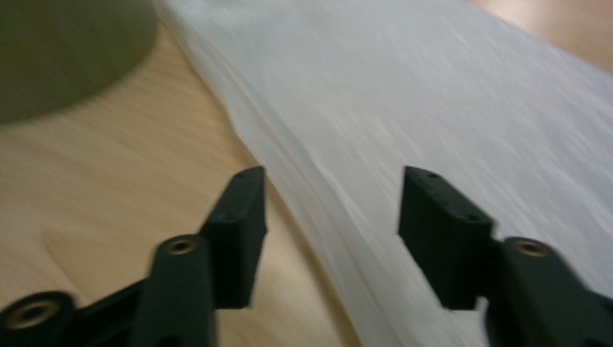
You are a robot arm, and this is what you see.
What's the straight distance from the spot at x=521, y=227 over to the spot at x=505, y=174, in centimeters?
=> 2.9 centimeters
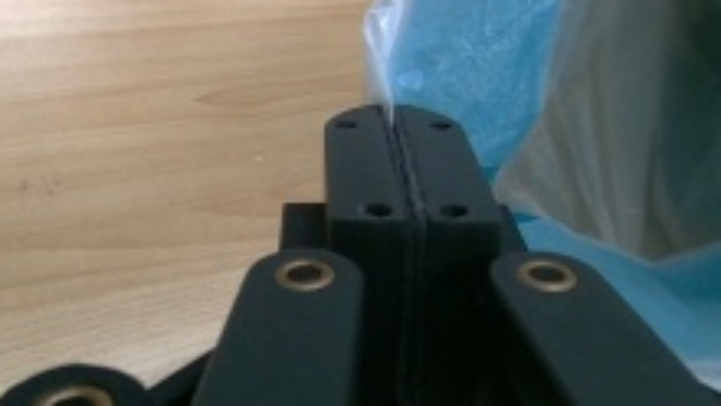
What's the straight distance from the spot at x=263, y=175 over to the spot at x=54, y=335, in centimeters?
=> 10.6 centimeters
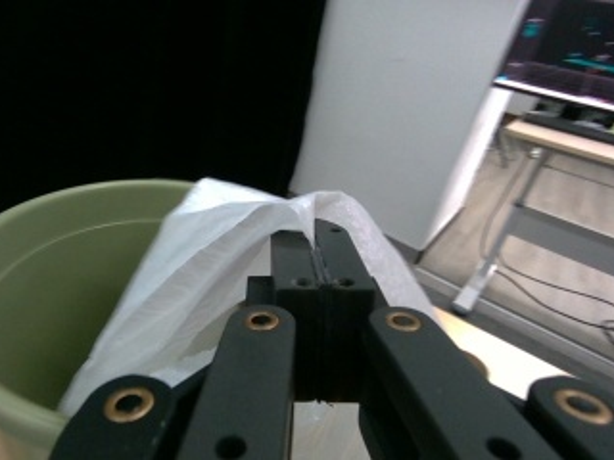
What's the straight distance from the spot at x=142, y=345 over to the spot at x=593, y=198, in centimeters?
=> 391.3 centimeters
